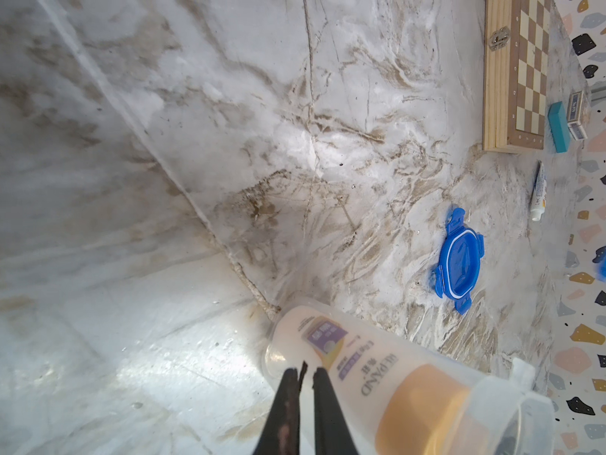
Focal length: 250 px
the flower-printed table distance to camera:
can't see any flower-printed table
